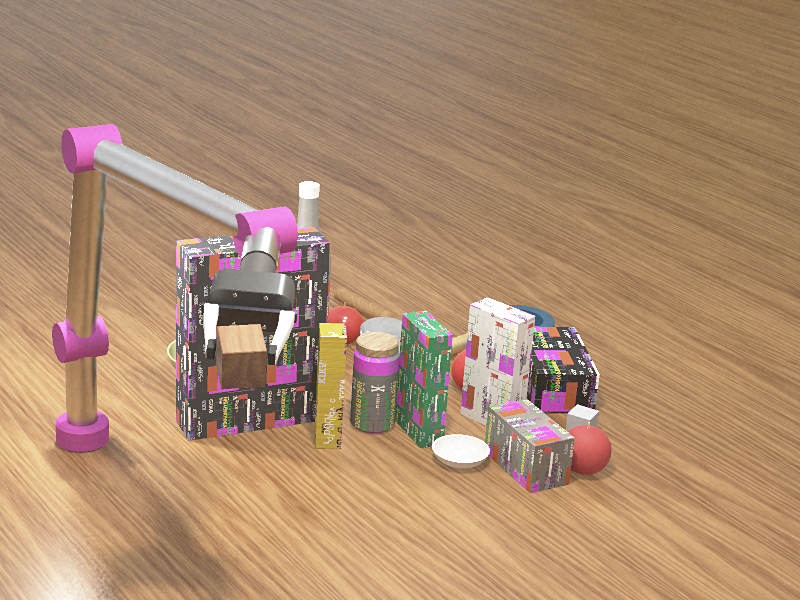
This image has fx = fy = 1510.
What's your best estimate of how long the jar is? 0.5 feet
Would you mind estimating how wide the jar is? 0.2 feet
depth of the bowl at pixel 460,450 7.1 feet
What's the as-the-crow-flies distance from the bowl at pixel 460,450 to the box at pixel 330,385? 0.7 feet
